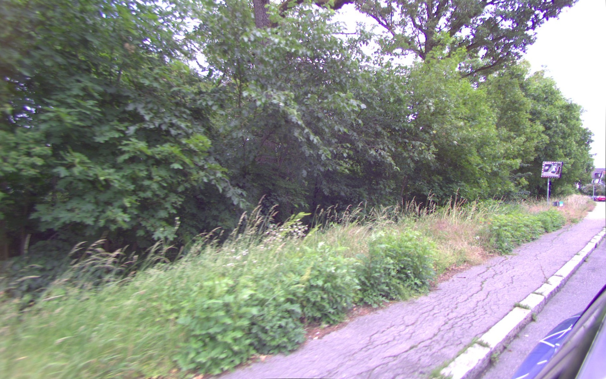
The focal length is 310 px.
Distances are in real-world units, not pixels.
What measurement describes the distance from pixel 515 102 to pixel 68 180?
20469 mm

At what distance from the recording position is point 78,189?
436 cm

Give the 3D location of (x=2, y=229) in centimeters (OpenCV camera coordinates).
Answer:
(-479, 68, 507)

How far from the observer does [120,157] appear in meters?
4.39

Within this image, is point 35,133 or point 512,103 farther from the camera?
point 512,103

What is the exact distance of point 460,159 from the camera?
12.4 metres

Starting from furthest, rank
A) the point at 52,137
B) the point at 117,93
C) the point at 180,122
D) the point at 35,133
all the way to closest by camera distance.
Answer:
the point at 180,122 → the point at 117,93 → the point at 52,137 → the point at 35,133

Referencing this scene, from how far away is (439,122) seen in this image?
10.9m

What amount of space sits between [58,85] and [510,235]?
9664 millimetres

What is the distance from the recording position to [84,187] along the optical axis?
441 cm

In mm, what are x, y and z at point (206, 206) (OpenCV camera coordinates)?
(-2038, 445, 6947)

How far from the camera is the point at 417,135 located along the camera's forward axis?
11737 mm

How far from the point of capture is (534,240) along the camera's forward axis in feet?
28.2

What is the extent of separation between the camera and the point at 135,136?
5.03 metres

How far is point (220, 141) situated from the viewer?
6952 mm

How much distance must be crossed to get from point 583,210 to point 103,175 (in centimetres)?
2304

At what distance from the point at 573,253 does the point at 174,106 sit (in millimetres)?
8868

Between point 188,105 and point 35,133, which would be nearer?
point 35,133

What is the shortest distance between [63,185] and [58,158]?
370 mm

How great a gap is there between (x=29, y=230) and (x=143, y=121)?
149 inches

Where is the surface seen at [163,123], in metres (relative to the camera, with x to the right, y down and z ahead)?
(-2.37, -1.05, 5.51)

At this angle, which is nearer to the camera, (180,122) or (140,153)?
(140,153)

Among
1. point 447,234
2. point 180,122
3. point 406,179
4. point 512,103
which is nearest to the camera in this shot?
point 180,122
